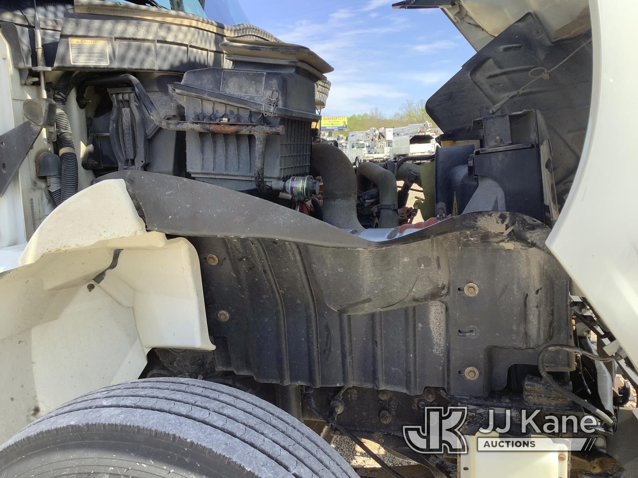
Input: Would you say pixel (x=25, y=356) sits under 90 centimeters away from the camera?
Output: No
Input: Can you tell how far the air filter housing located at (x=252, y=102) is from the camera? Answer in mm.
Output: 1737 millimeters
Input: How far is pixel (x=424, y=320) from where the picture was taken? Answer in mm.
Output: 1710 millimeters
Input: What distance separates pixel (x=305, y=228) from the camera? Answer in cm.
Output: 144.8 centimeters
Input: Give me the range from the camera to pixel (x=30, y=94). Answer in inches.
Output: 71.3 inches
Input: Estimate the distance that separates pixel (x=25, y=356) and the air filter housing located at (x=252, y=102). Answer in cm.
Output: 95.4 centimeters
